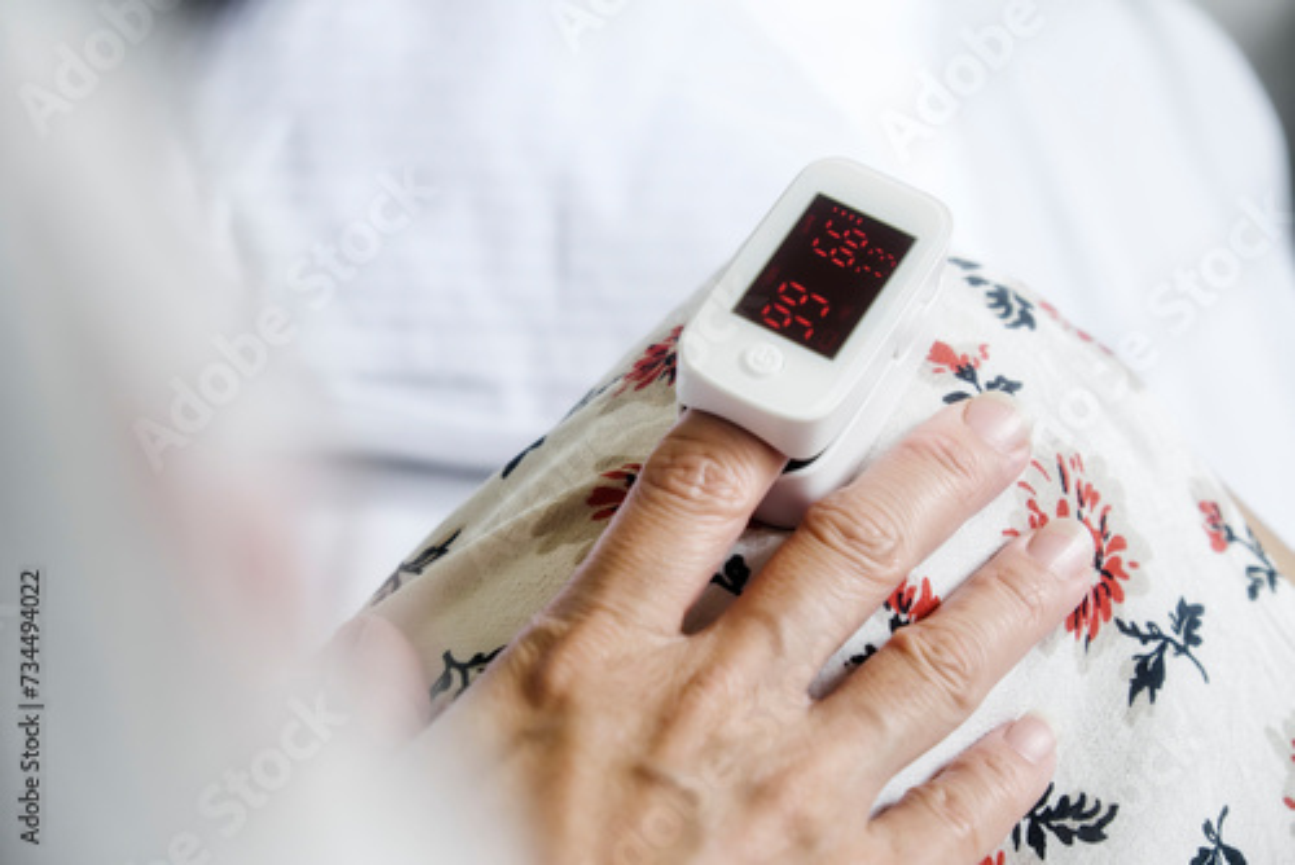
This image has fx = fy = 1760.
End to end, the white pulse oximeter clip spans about 2 inches.
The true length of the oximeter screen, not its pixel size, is 1 inch.
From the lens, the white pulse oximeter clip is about 11 inches away.
